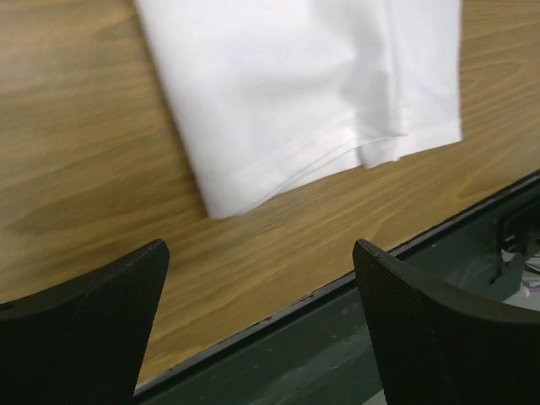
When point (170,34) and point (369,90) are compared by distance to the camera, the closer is point (170,34).
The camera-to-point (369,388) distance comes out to thirty centimetres.
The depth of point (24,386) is seven centimetres.
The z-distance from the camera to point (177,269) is eighteen centimetres.
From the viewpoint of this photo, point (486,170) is thirty centimetres away.
